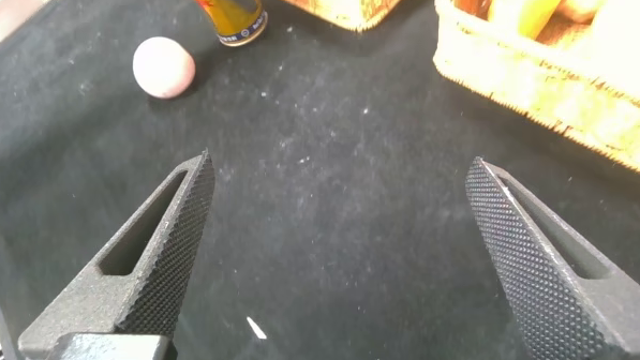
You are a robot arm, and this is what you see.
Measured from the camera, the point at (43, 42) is 560 mm away.
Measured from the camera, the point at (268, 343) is 266 mm away.
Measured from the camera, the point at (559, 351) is 83 mm away.
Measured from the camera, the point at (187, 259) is 105 mm away.
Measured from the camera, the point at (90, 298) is 76 mm away.
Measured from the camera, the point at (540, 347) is 89 mm away.
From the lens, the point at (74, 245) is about 362 mm away.
